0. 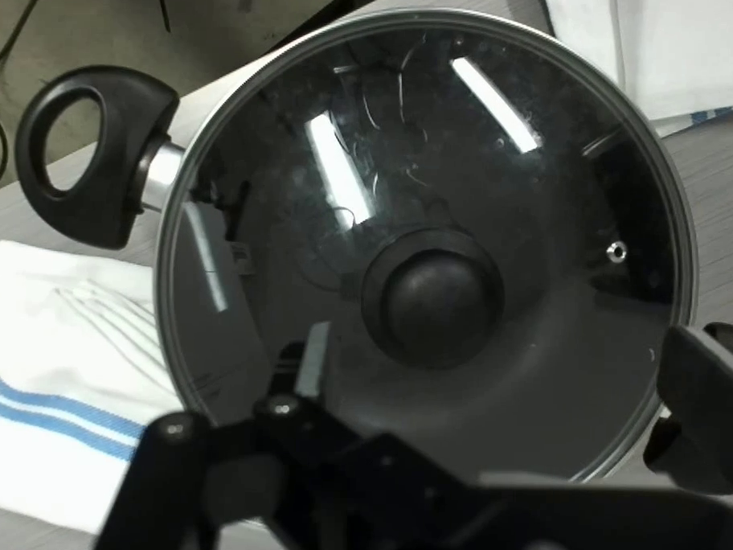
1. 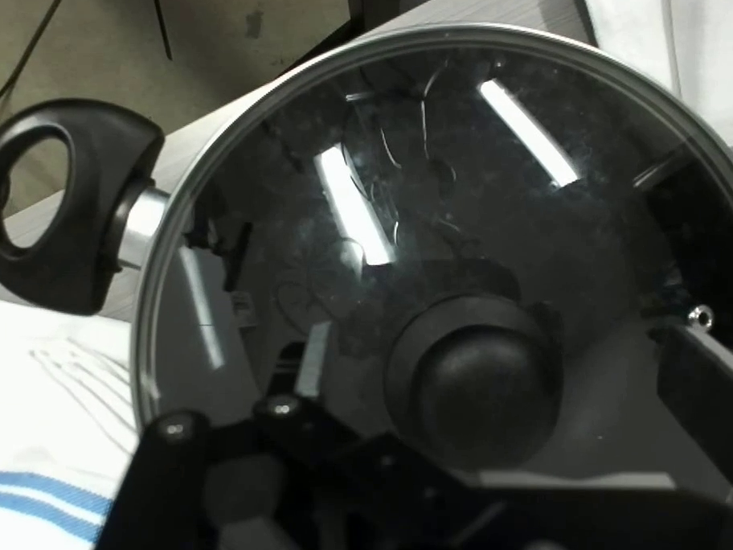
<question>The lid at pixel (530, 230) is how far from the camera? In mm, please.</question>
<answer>Looks like 209 millimeters.</answer>
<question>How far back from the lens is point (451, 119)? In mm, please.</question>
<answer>Somewhere near 209 millimeters.</answer>
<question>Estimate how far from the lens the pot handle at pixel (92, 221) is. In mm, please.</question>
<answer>Somewhere near 226 millimeters.</answer>
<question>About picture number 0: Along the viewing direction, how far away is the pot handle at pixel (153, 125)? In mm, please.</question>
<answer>The camera is 271 millimeters from the pot handle at pixel (153, 125).</answer>
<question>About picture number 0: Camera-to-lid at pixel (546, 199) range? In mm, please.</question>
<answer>That's 263 millimeters.</answer>
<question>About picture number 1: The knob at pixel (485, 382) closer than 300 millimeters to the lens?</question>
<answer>yes</answer>
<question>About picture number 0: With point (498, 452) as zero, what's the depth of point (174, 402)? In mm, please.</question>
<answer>It's 71 millimeters farther away.</answer>
